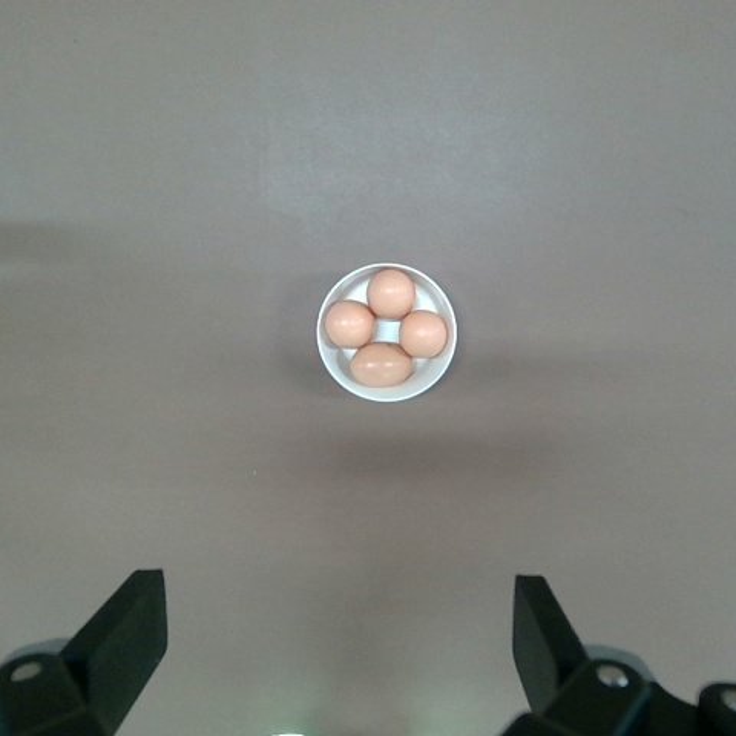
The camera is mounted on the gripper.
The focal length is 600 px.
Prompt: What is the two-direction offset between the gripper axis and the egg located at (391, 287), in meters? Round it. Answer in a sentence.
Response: To center the egg located at (391, 287) on the tool axis, the gripper moves 0.02 meters right and 0.09 meters up.

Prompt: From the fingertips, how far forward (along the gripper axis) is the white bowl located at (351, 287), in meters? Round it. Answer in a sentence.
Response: The approach depth from the fingertips to the white bowl located at (351, 287) is about 0.38 meters.

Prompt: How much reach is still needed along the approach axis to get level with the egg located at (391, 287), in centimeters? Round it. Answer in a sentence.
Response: Ignoring sideways offset, the egg located at (391, 287) is ahead of the fingertips along the gripper's pointing direction by 34 centimeters.

